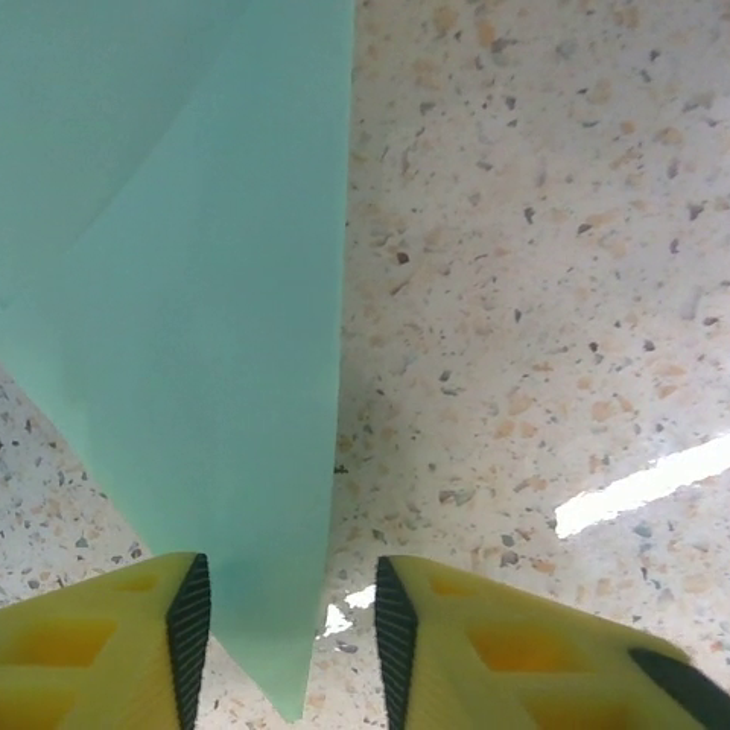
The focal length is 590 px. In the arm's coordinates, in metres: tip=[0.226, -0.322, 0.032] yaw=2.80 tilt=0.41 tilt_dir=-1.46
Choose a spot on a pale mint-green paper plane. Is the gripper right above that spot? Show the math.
Pale mint-green paper plane: pixel (130, 160)
Where the gripper would land: (314, 529)
Offset right in the image ~ -0.036 m
Offset up in the image ~ 0.070 m
Image right, in the arm's axes = (cos(yaw), sin(yaw)) = (cos(2.80), sin(2.80)) = (-0.942, 0.335)
Image up, in the arm's axes = (-sin(yaw), cos(yaw)) = (-0.335, -0.942)
Move = offset right * image right + offset up * image up = -0.036 * (-0.942, 0.335) + 0.070 * (-0.335, -0.942) = (0.010, -0.078) m
Goal = tip + move = (0.226, -0.322) + (0.010, -0.078) = (0.236, -0.400) m
Distance to move = sqrt(0.010**2 + (-0.078)**2) = 0.079 m
Lined up (within 0.02 m)? 0.079 >= 0.02, so no
